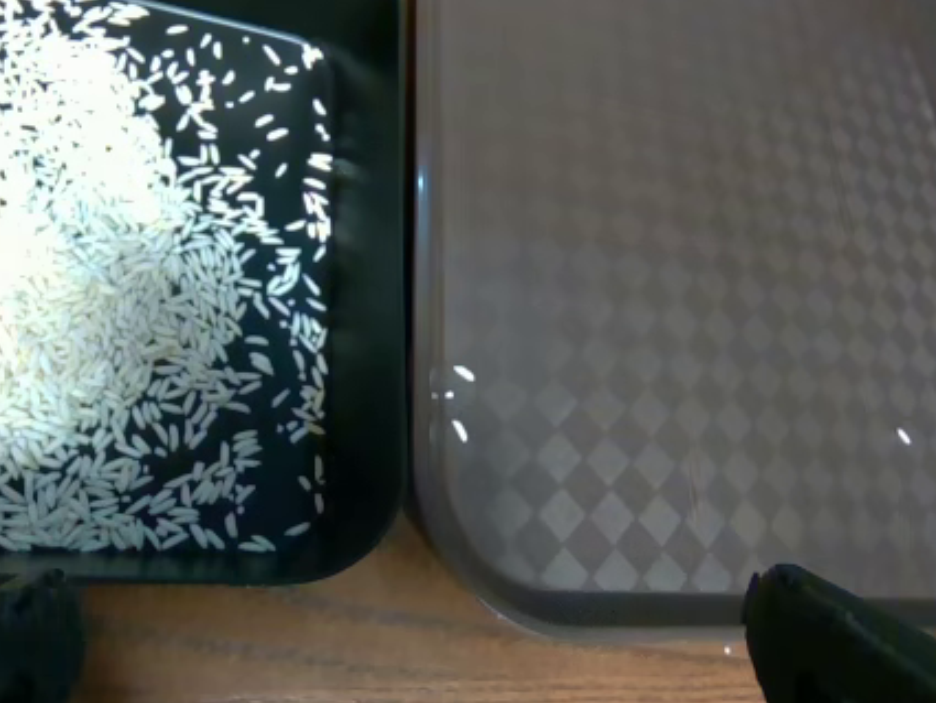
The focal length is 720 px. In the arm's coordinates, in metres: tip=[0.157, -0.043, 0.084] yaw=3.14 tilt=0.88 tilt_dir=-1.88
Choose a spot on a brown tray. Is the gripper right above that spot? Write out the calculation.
Brown tray: pixel (694, 285)
Spot straight below the gripper: (272, 614)
Offset right in the image ≈ 0.148 m
Offset up in the image ≈ 0.117 m
Image right, in the arm's axes = (cos(yaw), sin(yaw)) = (cos(3.14), sin(3.14)) = (-1.000, 0.002)
Image up, in the arm's axes = (-sin(yaw), cos(yaw)) = (-0.002, -1.000)
Move = offset right * image right + offset up * image up = 0.148 * (-1.000, 0.002) + 0.117 * (-0.002, -1.000) = (-0.148, -0.117) m
Goal = tip + move = (0.157, -0.043) + (-0.148, -0.117) = (0.009, -0.160) m
Length of the move = sqrt((-0.148)^2 + (-0.117)^2) = 0.189 m
Lined up (within 0.02 m)? 0.189 >= 0.02, so no
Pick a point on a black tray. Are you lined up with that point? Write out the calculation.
Black tray: pixel (368, 217)
Spot straight below the gripper: (272, 614)
Offset right in the image ≈ 0.017 m
Offset up in the image ≈ 0.111 m
Image right, in the arm's axes = (cos(yaw), sin(yaw)) = (cos(3.14), sin(3.14)) = (-1.000, 0.002)
Image up, in the arm's axes = (-sin(yaw), cos(yaw)) = (-0.002, -1.000)
Move = offset right * image right + offset up * image up = 0.017 * (-1.000, 0.002) + 0.111 * (-0.002, -1.000) = (-0.017, -0.111) m
Goal = tip + move = (0.157, -0.043) + (-0.017, -0.111) = (0.140, -0.154) m
Length of the move = sqrt((-0.017)^2 + (-0.111)^2) = 0.112 m
Lined up (within 0.02 m)? 0.112 >= 0.02, so no
